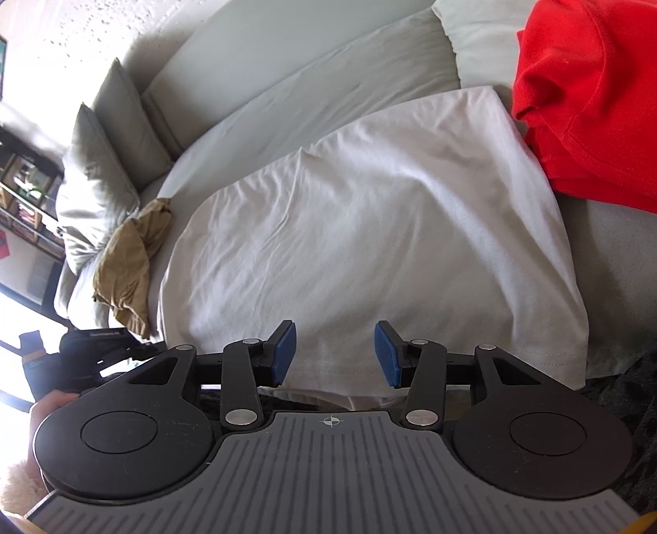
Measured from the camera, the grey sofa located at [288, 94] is 49.5 cm away.
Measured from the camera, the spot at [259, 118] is 51.8 cm away.
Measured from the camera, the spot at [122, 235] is 42.9 cm away.
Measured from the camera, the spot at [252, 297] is 26.7 cm away.
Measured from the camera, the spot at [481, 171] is 18.8 cm away.
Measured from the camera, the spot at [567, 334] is 12.0 cm away.
